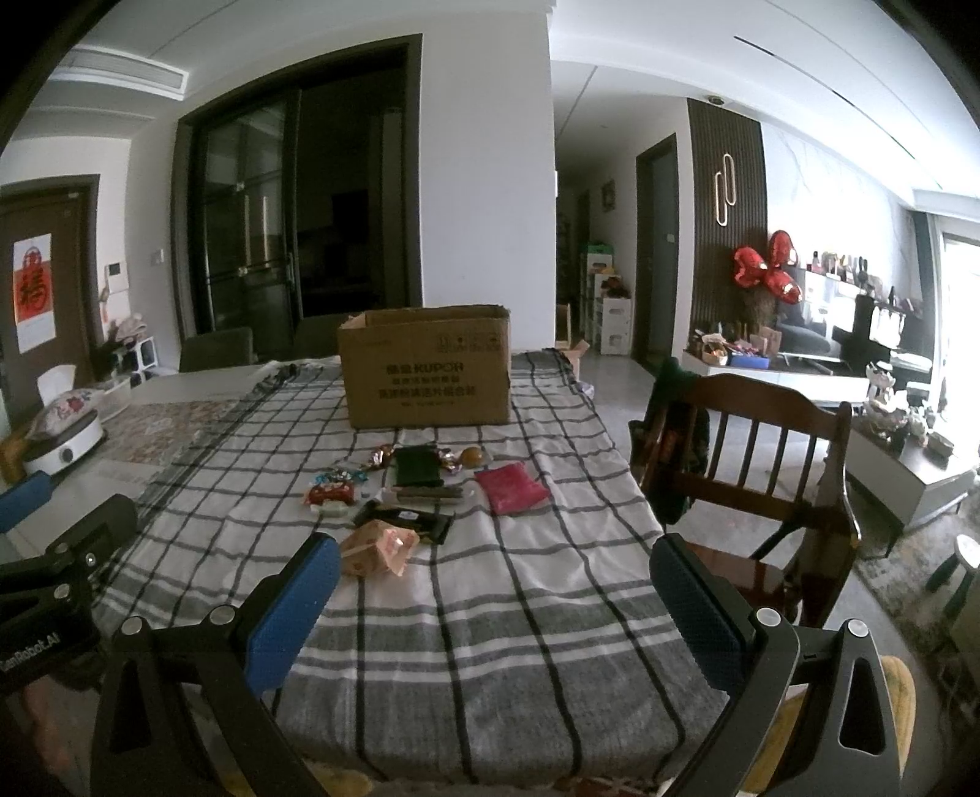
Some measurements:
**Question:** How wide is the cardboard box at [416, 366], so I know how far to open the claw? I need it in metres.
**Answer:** 0.224 m or so.

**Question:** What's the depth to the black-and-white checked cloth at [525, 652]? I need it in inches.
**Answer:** It's about 8.3 in away.

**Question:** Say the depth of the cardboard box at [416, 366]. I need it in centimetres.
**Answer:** Roughly 47.9 cm.

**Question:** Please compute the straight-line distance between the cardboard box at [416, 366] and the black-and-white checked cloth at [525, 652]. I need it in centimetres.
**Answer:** About 36.7 cm, straight-line.

